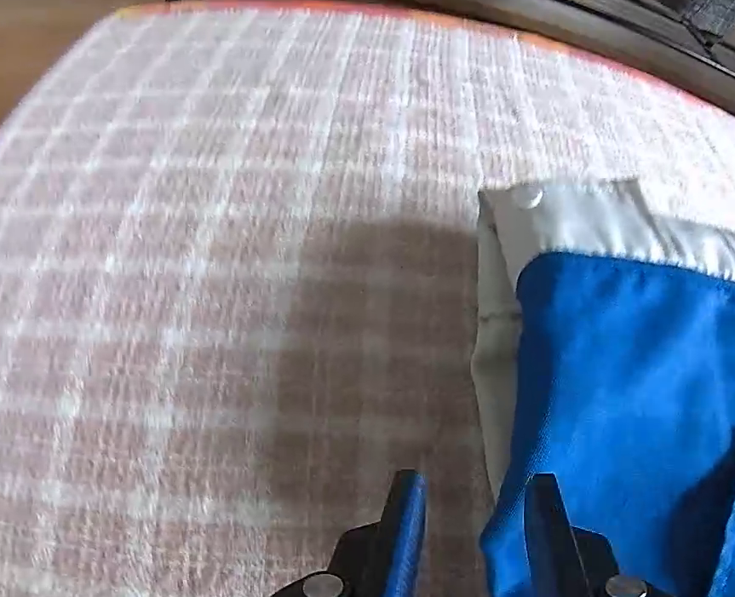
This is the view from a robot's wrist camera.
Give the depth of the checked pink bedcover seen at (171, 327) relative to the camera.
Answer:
I'd estimate 24.9cm.
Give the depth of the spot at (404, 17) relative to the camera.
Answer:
I'd estimate 46.1cm.
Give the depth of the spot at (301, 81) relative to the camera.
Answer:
I'd estimate 37.4cm.
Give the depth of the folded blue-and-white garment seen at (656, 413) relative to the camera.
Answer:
I'd estimate 17.8cm.
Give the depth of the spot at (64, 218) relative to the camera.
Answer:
I'd estimate 28.8cm.
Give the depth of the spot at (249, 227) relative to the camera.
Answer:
I'd estimate 28.7cm.
